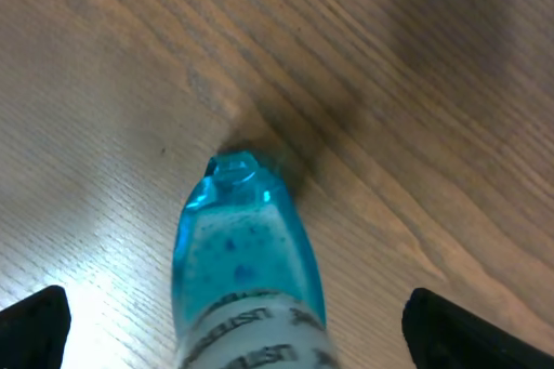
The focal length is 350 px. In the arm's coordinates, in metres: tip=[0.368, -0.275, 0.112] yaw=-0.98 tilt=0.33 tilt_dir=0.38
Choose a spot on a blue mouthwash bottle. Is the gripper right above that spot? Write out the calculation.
Blue mouthwash bottle: pixel (248, 258)
Going straight down, the gripper lands at: (223, 250)
Offset right in the image ≈ 0.010 m
Offset up in the image ≈ -0.002 m
Image right, in the arm's axes = (cos(yaw), sin(yaw)) = (cos(-0.98), sin(-0.98)) = (0.557, -0.830)
Image up, in the arm's axes = (-sin(yaw), cos(yaw)) = (0.830, 0.557)
Move = offset right × image right + offset up × image up = 0.010 × (0.557, -0.830) + (-0.002) × (0.830, 0.557) = (0.004, -0.009) m
Target = tip + move = (0.368, -0.275) + (0.004, -0.009) = (0.372, -0.284) m
Length of the move = √(0.004² + (-0.009)²) = 0.010 m
Lined up (within 0.02 m)? 0.010 < 0.02, so yes
